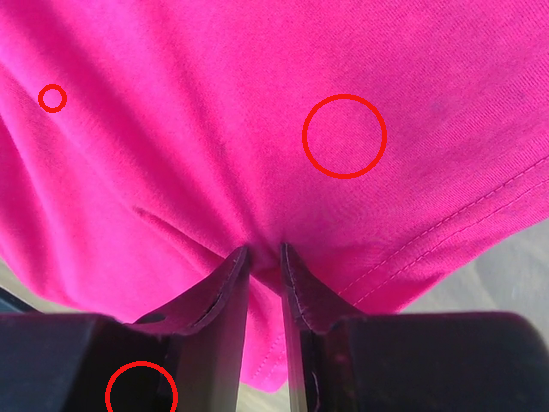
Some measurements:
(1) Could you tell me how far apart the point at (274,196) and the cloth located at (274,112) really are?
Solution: Taking depth into account, the point at (274,196) and the cloth located at (274,112) are 32 mm apart.
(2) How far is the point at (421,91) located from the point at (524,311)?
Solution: The 3D distance between the point at (421,91) and the point at (524,311) comes to 113 mm.
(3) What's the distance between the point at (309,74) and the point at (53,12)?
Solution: The real-world distance between the point at (309,74) and the point at (53,12) is approximately 87 mm.
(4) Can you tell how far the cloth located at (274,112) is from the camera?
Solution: The estimated depth of the cloth located at (274,112) from the camera is 111 mm.
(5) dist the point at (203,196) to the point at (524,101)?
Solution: As the crow flies, the point at (203,196) to the point at (524,101) is 111 mm.
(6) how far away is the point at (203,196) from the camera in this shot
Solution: The distance between the lens and the point at (203,196) is 137 mm.
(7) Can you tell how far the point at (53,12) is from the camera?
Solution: The camera sees the point at (53,12) at a depth of 110 mm.
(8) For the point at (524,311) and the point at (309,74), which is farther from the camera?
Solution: Of the point at (524,311) and the point at (309,74), the more distant from the viewpoint is the point at (524,311).
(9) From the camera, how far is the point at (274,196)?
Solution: From where the picture was taken, the point at (274,196) is about 127 mm away.
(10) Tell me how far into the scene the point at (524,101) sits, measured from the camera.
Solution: Judging by eye, the point at (524,101) is 94 mm from the camera.
